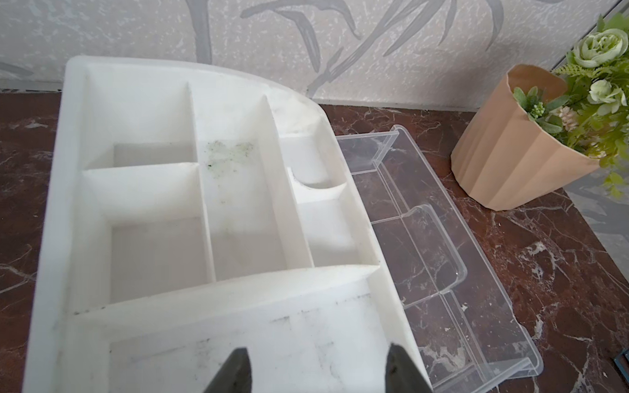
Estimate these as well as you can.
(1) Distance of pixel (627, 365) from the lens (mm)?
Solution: 503 millimetres.
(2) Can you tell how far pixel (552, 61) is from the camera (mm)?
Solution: 736 millimetres.
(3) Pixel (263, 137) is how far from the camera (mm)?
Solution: 235 millimetres.
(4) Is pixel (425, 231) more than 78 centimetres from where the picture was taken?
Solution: No.
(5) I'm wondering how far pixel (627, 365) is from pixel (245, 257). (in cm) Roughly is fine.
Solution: 66 centimetres.
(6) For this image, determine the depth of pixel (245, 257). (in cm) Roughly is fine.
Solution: 20 centimetres.
